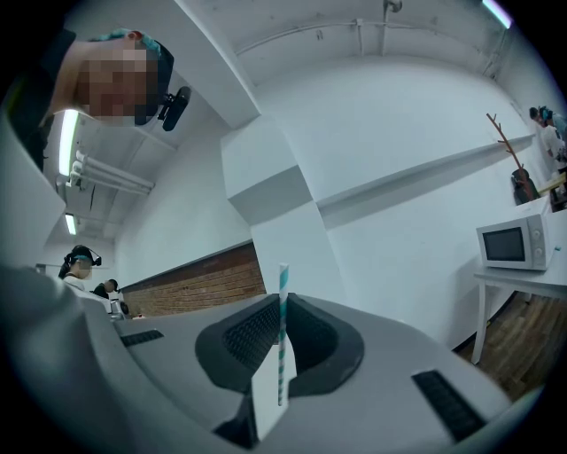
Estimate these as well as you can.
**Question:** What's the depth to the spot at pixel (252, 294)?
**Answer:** Around 88.3 centimeters.

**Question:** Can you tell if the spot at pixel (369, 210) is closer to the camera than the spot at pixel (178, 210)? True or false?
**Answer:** true

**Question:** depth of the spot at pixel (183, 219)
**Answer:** Approximately 103.0 centimeters.

